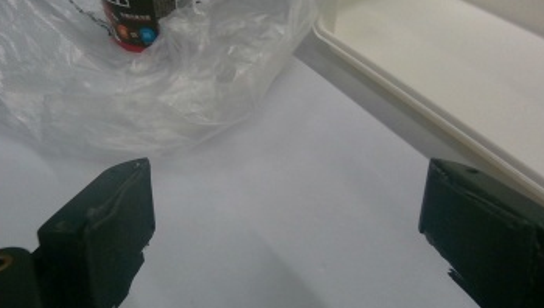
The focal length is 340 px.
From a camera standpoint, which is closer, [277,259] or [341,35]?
[277,259]

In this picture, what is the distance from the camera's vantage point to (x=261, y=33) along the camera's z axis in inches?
7.16

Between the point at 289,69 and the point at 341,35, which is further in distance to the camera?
the point at 341,35

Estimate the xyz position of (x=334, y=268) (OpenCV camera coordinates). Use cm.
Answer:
(2.9, 5.3, 15.8)

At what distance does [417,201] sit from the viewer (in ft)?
0.607

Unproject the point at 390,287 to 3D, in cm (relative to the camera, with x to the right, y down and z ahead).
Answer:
(5.4, 6.1, 15.6)

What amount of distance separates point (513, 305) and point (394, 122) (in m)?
0.162

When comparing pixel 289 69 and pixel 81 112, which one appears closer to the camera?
pixel 81 112

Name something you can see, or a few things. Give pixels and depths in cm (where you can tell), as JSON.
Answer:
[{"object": "bag", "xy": [84, 70], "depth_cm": 18.3}, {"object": "white tray", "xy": [411, 87]}]

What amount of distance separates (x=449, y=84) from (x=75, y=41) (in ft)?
0.823

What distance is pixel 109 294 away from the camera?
0.067 metres

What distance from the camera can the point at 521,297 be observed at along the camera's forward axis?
0.219ft

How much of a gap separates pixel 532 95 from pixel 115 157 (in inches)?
11.24

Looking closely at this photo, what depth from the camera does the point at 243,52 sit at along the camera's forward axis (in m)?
0.174

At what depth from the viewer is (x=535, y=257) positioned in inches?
2.53

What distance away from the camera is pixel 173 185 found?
176 millimetres

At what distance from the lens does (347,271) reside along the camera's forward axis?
158 millimetres

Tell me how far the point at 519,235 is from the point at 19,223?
191 millimetres
